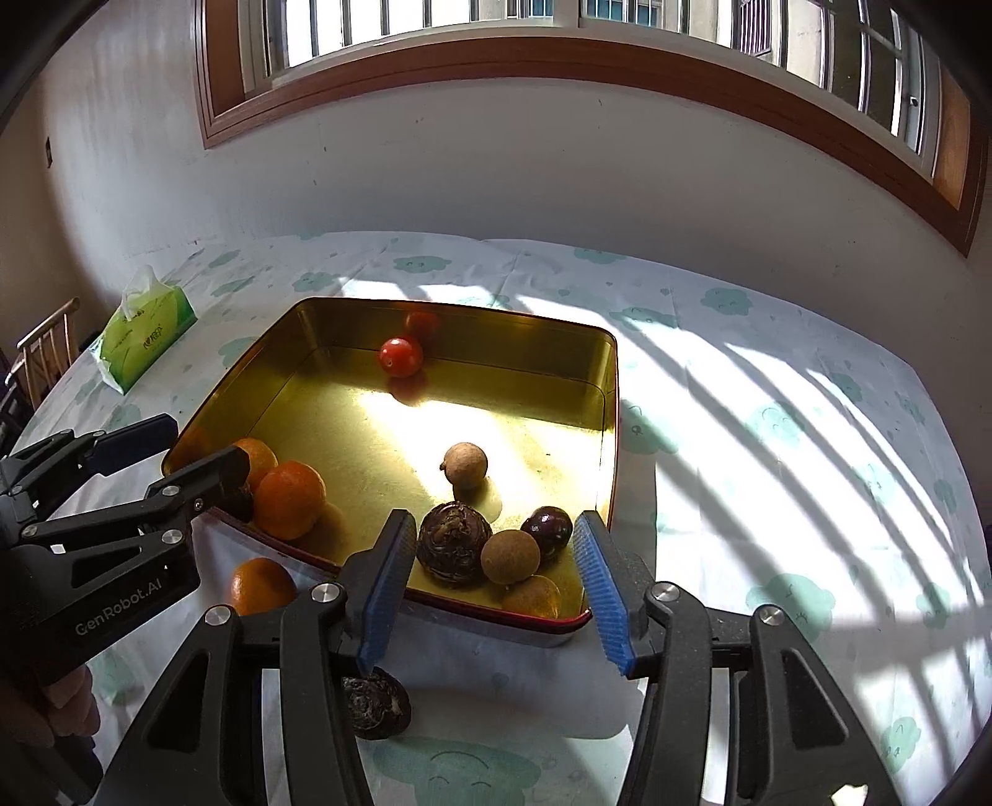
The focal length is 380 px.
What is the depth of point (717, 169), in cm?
37.1
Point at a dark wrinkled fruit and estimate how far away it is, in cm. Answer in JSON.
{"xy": [452, 538], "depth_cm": 16.1}
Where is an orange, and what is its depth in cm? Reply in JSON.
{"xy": [291, 493], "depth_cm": 16.4}
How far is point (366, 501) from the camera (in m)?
0.202
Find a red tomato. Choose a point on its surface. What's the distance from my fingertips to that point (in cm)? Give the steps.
Where the fingertips would meet: at (496, 525), depth ~ 12.9 cm
Red tomato: at (401, 356), depth ~ 24.8 cm
Forward = object depth - fingertip depth = 24.8 - 12.9 = 11.9 cm
Right of the fingertips ~ -6.3 cm
Down from the fingertips ~ -7.9 cm
Straight-line distance = sqrt(forward**2 + right**2 + down**2) = sqrt(11.9**2 + (-6.3)**2 + (-7.9)**2) = 15.6 cm
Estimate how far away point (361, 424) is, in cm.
24.0
